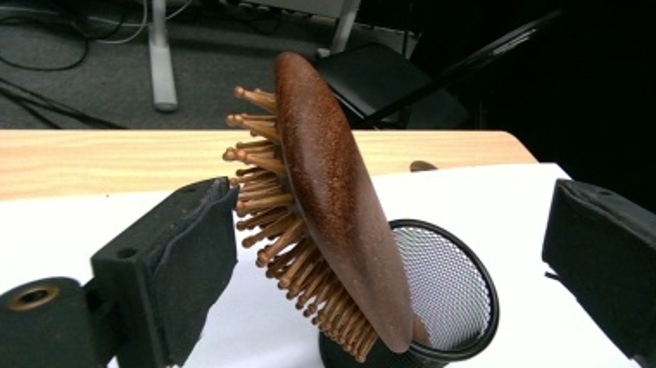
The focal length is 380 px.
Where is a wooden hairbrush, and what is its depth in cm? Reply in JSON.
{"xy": [308, 208], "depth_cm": 8.8}
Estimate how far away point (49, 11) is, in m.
1.341
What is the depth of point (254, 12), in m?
1.919
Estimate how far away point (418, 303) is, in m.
0.289
